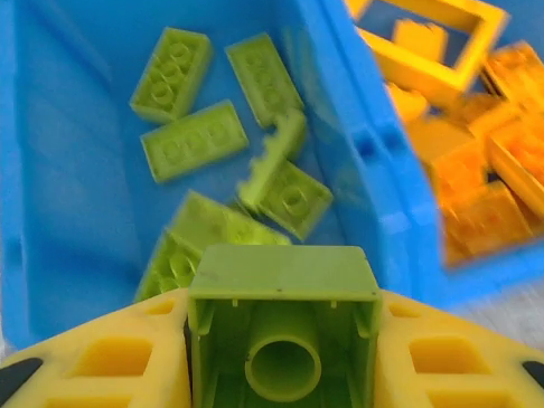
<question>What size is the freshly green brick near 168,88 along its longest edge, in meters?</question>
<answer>My estimate is 0.068 meters.</answer>
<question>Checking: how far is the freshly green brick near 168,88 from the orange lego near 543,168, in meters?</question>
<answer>They're about 0.227 meters apart.</answer>
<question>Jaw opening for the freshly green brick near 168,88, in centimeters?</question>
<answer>It measures about 3.8 centimeters.</answer>
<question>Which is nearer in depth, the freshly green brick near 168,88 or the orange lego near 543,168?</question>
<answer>The closer one is the orange lego.</answer>
